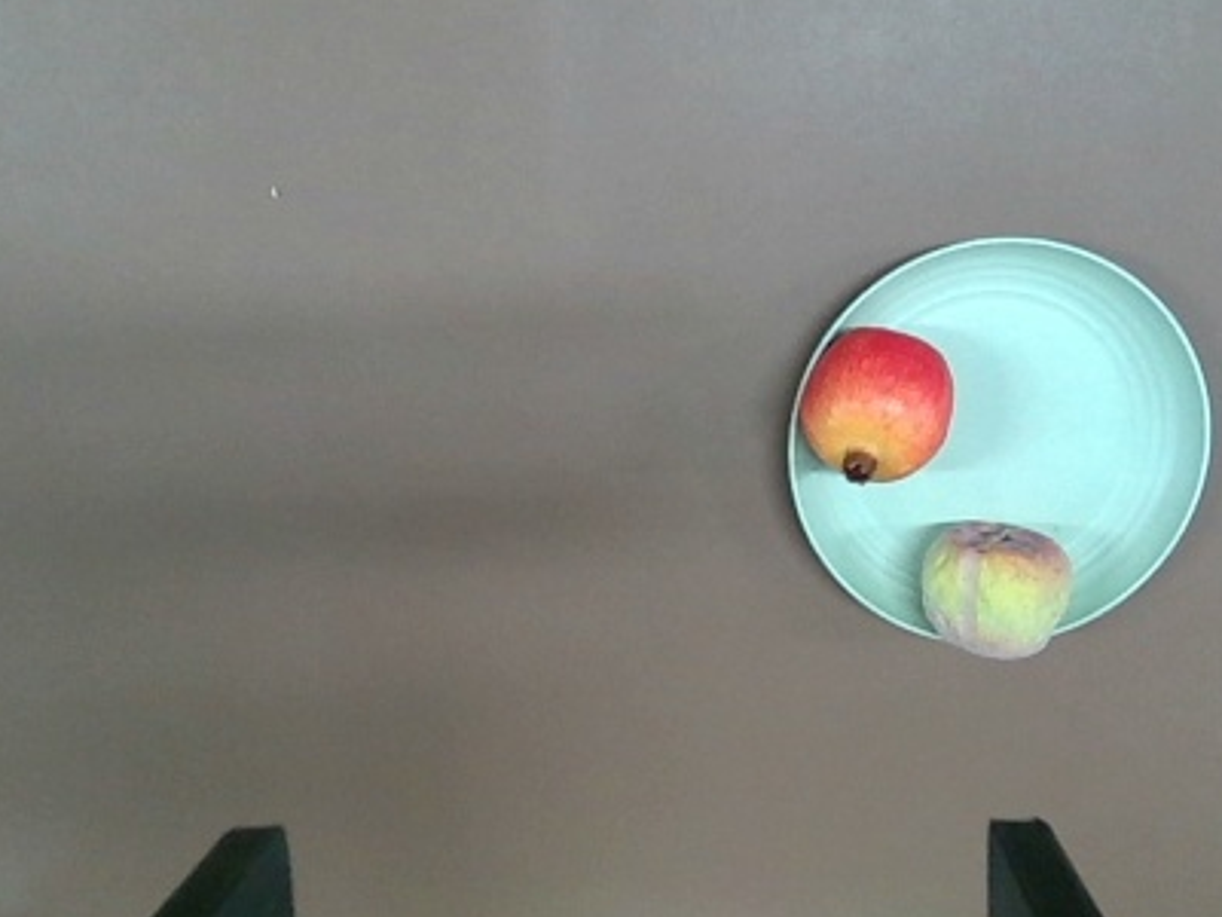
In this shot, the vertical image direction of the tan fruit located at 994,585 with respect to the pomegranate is down.
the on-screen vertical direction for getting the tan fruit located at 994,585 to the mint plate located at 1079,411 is up
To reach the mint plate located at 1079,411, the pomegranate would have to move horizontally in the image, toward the right.
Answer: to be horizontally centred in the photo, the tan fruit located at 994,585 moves left.
